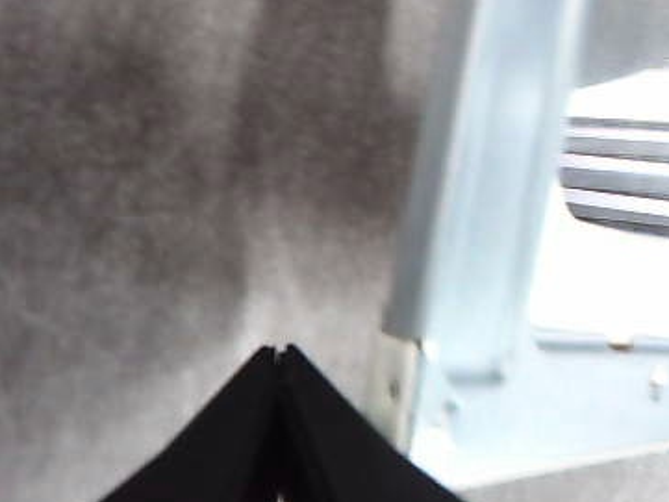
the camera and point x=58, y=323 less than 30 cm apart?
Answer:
yep
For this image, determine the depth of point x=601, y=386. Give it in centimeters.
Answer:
I'd estimate 15.1 cm.
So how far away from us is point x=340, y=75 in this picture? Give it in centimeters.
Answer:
I'd say 15.6 cm.
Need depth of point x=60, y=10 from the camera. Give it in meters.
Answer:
Its depth is about 0.111 m.
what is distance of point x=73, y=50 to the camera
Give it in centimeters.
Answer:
About 11.3 cm.
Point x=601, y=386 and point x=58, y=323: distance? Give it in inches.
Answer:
Best guess: 3.6 in.
